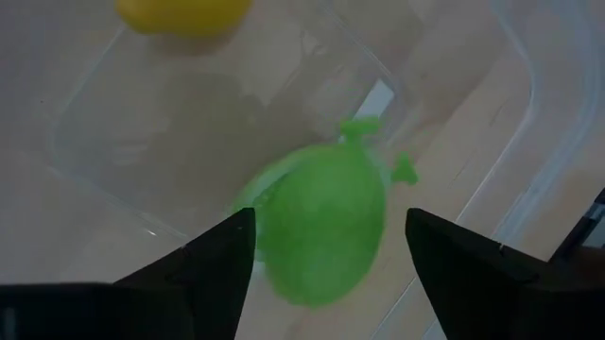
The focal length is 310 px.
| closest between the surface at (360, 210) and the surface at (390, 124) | The surface at (360, 210) |
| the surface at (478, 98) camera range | 17.6 centimetres |
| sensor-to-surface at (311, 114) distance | 14.5 centimetres |
